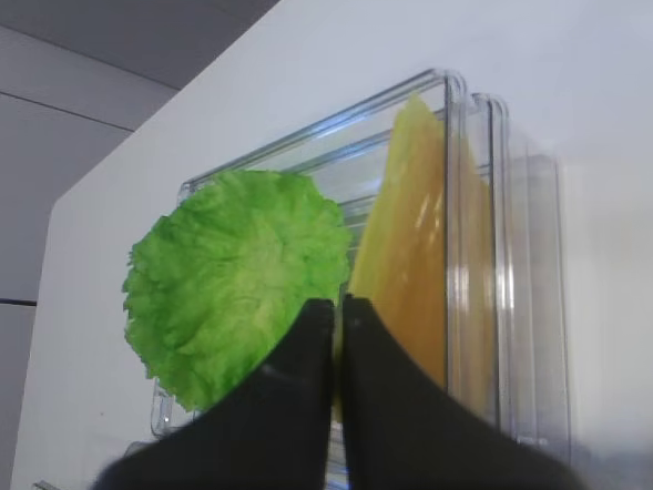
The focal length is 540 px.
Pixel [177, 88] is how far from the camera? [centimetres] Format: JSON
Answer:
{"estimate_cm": 134.4}
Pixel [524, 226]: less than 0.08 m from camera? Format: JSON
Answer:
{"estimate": false}
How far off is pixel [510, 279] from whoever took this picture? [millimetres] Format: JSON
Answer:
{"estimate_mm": 170}
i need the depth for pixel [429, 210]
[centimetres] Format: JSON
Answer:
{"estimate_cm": 15.6}
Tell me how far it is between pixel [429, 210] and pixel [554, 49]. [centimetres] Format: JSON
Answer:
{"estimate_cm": 11.4}
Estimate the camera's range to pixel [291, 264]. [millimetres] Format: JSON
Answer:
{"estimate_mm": 269}
